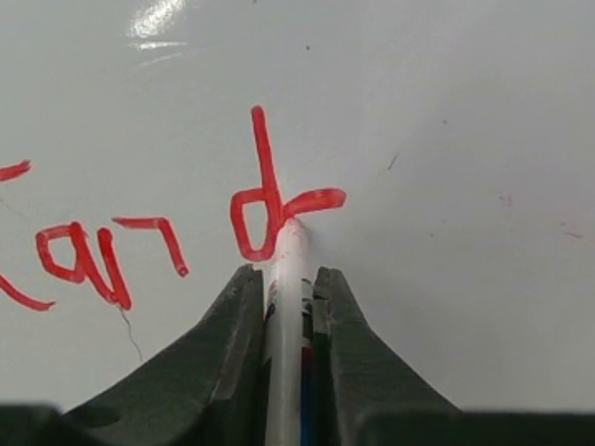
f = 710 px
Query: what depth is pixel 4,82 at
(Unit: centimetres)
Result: 17.7 centimetres.
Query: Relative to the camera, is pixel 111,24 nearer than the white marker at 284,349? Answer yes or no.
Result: No.
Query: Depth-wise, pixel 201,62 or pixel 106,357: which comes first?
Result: Pixel 201,62.
